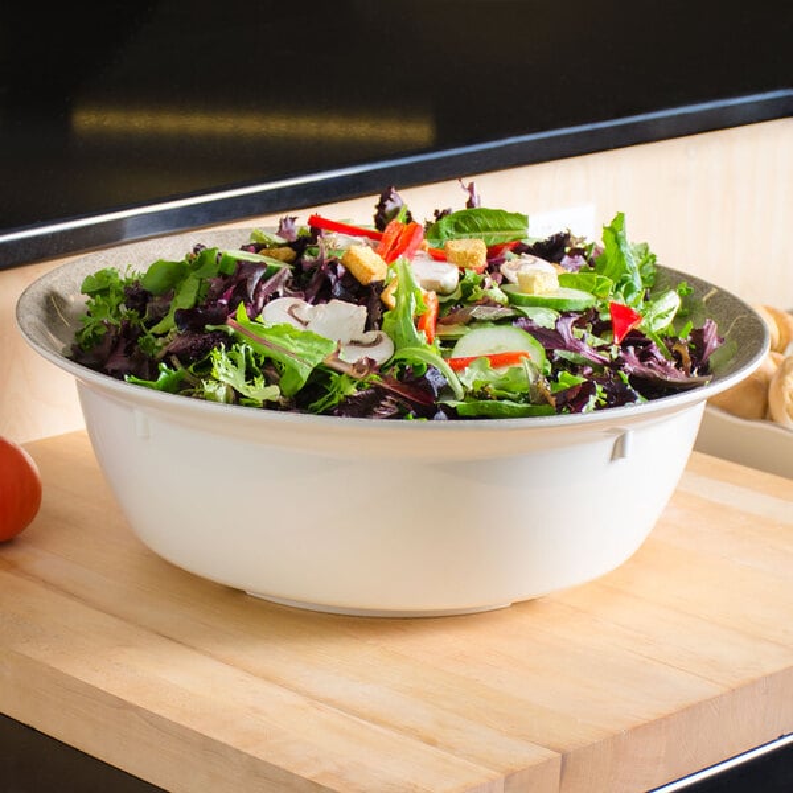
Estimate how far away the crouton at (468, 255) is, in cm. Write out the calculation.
Endpoints: (444, 252), (487, 252)
True span ≈ 2.2 cm
Span in pixels = 487 − 444 = 43 px
Focal length ≈ 3220 px
Distance = focal length × true span ÷ span in pixels = 3220 × 2.2 ÷ 43 = 164.7 cm
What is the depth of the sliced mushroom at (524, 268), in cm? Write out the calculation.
Endpoints: (502, 275), (550, 264)
True span ≈ 2.6 cm
Span in pixels = √((550 − 502)² + (275 − 264)²) = 49 px
Distance = focal length × true span ÷ span in pixels = 3220 × 2.6 ÷ 49 = 170.9 cm
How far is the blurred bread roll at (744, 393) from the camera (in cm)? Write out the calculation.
Endpoints: (770, 351), (750, 420)
True span ≈ 4.4 cm
Span in pixels = √((770 − 750)² + (420 − 351)²) = 72 px
Distance = focal length × true span ÷ span in pixels = 3220 × 4.4 ÷ 72 = 196.8 cm
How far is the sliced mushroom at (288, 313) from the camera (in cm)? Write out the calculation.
Endpoints: (261, 311), (308, 318)
True span ≈ 2.4 cm
Span in pixels = √((308 − 261)² + (318 − 311)²) = 48 px
Distance = focal length × true span ÷ span in pixels = 3220 × 2.4 ÷ 48 = 161.0 cm
